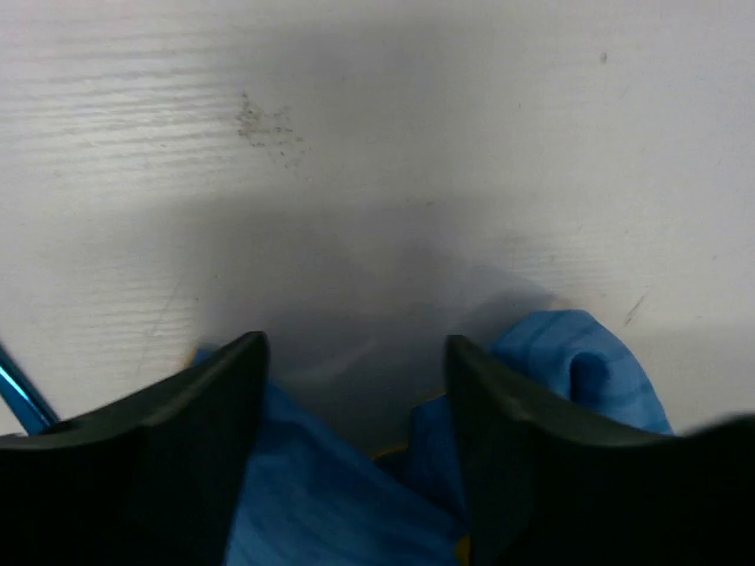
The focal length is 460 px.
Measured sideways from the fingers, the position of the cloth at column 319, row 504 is 1.1 centimetres to the left.
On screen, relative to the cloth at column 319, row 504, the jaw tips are higher.
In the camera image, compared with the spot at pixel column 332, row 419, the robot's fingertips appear higher.
